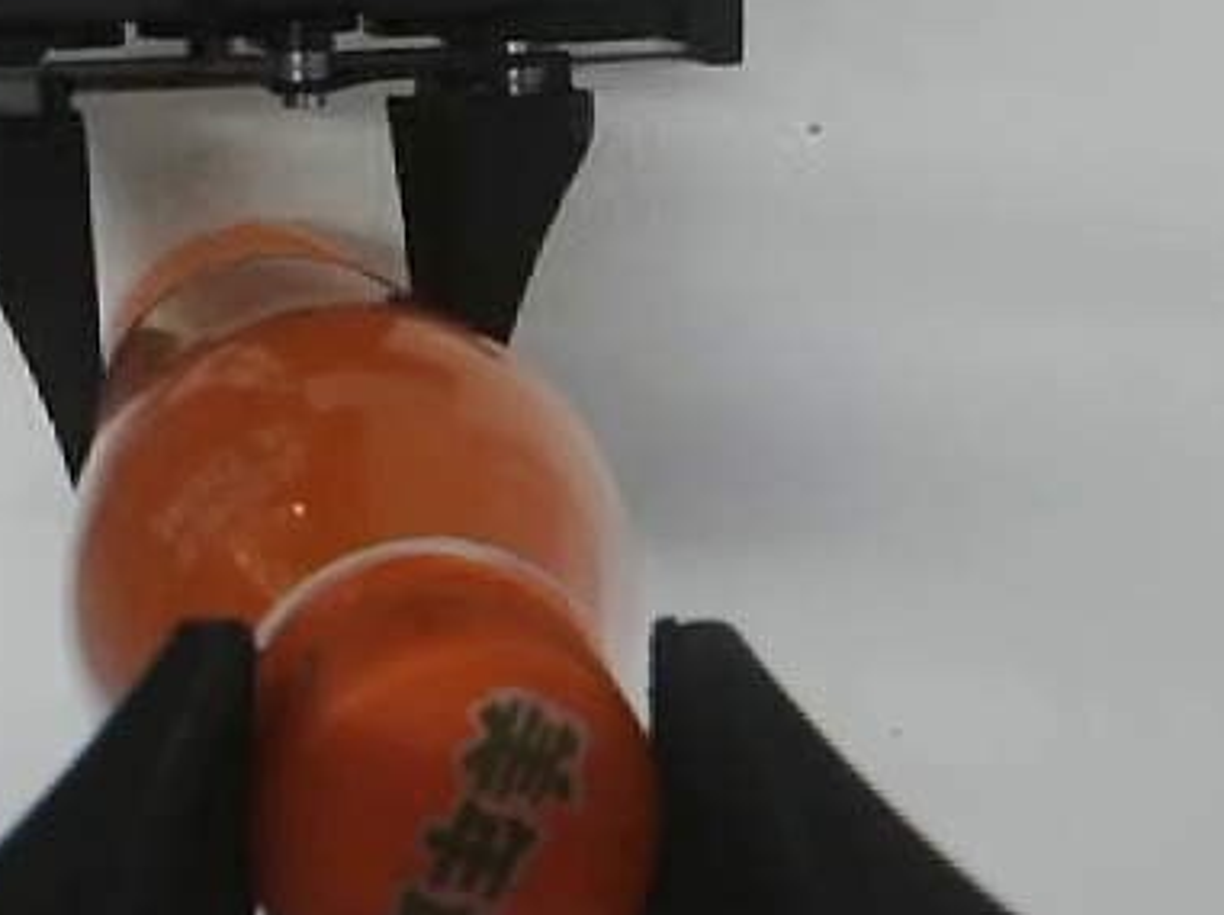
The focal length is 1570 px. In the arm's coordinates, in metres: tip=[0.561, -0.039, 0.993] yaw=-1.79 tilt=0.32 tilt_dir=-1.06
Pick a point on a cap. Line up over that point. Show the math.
Cap: pixel (457, 833)
Where the gripper would land: (459, 754)
Error right in the image ~ -0.004 m
Error up in the image ~ 0.002 m
Image right, in the arm's axes = (cos(yaw), sin(yaw)) = (cos(-1.79), sin(-1.79)) = (-0.217, -0.976)
Image up, in the arm's axes = (-sin(yaw), cos(yaw)) = (0.976, -0.217)
Move = error right * image right + error up * image up = -0.004 * (-0.217, -0.976) + 0.002 * (0.976, -0.217) = (0.003, 0.003) m
New position = tip + move = (0.561, -0.039) + (0.003, 0.003) = (0.564, -0.036) m
Length of the move = sqrt(0.003**2 + 0.003**2) = 0.004 m
Lined up before the move (within 0.02 m)? 0.004 < 0.02, so yes
